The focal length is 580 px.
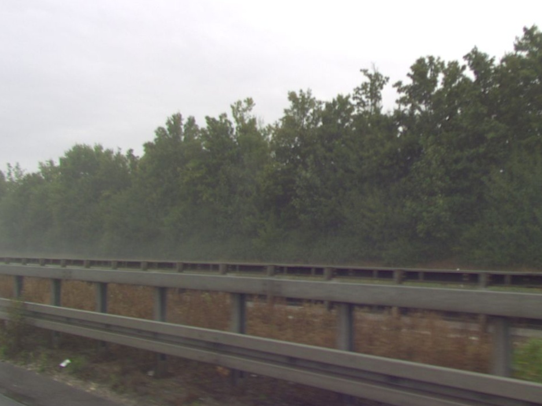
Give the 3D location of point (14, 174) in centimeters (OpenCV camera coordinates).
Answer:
(-3445, -360, 8270)

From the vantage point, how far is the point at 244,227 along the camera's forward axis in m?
44.6

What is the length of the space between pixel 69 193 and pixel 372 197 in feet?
139

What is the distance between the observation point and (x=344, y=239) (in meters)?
37.7

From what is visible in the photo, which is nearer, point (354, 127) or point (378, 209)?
point (378, 209)

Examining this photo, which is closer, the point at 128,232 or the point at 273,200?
the point at 273,200

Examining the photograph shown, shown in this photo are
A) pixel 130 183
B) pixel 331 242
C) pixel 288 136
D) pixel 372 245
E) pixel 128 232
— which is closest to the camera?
pixel 372 245

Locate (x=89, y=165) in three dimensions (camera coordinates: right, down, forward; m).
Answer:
(-20.07, -3.99, 67.26)

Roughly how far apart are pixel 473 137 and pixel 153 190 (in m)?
32.3

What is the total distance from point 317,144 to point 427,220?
526 inches

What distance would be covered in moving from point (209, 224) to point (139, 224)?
8807 millimetres

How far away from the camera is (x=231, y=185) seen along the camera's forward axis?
4709cm

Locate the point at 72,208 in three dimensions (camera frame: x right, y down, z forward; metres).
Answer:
(-20.91, 0.65, 64.02)

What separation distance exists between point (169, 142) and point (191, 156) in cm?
917

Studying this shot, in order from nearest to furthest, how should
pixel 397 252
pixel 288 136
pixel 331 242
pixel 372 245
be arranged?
pixel 397 252 → pixel 372 245 → pixel 331 242 → pixel 288 136

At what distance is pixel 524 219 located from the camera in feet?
91.6

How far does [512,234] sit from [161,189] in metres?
35.6

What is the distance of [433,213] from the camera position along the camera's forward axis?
30.7 meters

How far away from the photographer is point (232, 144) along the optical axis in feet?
163

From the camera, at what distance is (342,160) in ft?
128

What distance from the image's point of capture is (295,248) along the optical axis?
4032cm

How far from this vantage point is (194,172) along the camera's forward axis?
50.0 metres

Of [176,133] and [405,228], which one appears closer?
[405,228]
